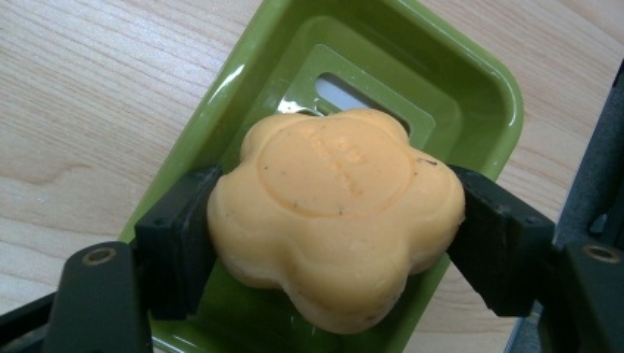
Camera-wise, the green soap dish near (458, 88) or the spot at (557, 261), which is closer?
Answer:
The spot at (557, 261).
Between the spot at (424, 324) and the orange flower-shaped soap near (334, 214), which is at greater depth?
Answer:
The spot at (424, 324).
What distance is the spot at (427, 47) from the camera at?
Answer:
4.4 in.
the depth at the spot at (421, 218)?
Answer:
2.6 in.
